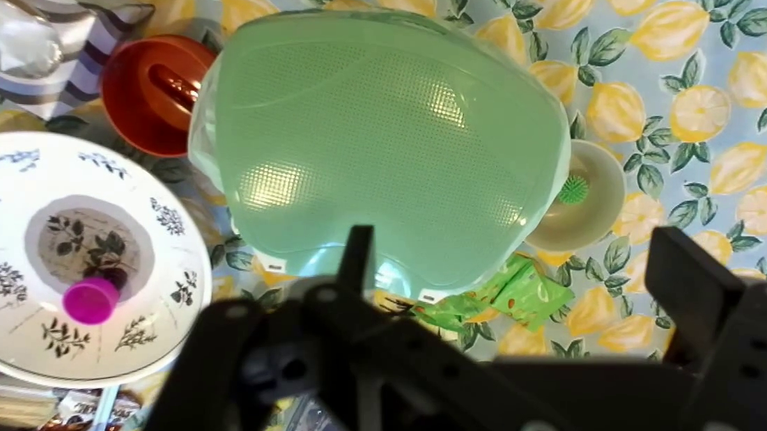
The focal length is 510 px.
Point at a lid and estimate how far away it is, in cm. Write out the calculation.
Position in the image: (391, 131)
Endpoints: (217, 117), (560, 184)
Size in the image = √((560 - 217)² + (184 - 117)²) = 349 px
Real size ≈ 28.1 cm
Depth = focal length × real size / size in the image = 510 × 28.1 / 349 = 41.1 cm
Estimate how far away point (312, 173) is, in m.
0.395
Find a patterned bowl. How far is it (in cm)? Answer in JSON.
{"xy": [72, 212], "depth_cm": 63.9}
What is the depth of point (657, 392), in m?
0.089
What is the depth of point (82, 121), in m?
0.605
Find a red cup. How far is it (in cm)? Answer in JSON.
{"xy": [156, 68], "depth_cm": 57.4}
